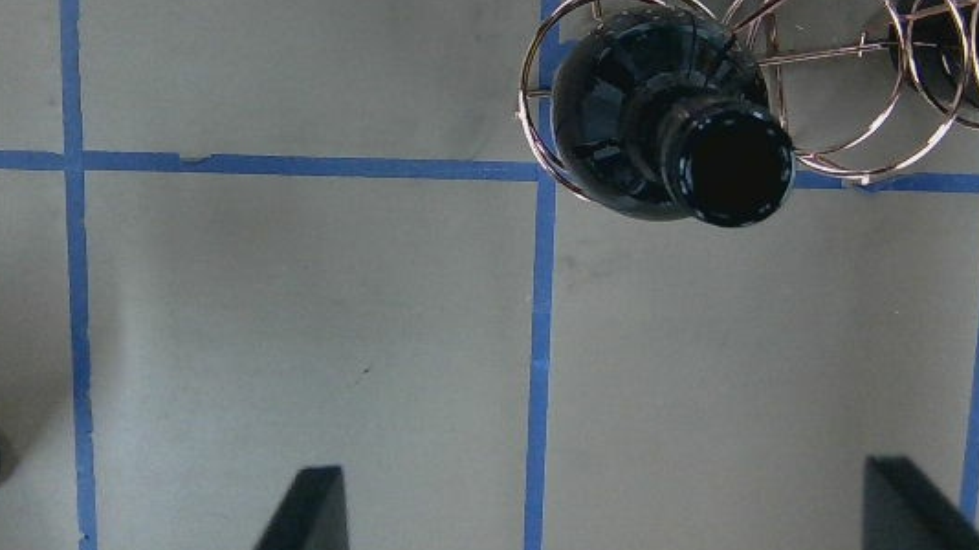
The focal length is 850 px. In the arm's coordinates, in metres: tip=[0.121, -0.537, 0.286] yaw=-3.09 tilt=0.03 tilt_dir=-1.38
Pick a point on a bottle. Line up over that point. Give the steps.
Bottle: at (668, 131)
Where the gripper would land: (562, 242)
Offset right in the picture ≈ 0.021 m
Offset up in the picture ≈ 0.064 m
Picture right, in the arm's axes = (cos(yaw), sin(yaw)) = (cos(-3.09), sin(-3.09)) = (-0.999, -0.052)
Picture up, in the arm's axes = (-sin(yaw), cos(yaw)) = (0.052, -0.999)
Move = offset right × picture right + offset up × picture up = 0.021 × (-0.999, -0.052) + 0.064 × (0.052, -0.999) = (-0.018, -0.065) m
Goal = tip + move = (0.121, -0.537) + (-0.018, -0.065) = (0.103, -0.602) m
Length of the move = √((-0.018)² + (-0.065)²) = 0.067 m
Already lined up (within 0.02 m)? 0.067 ≥ 0.02, so no
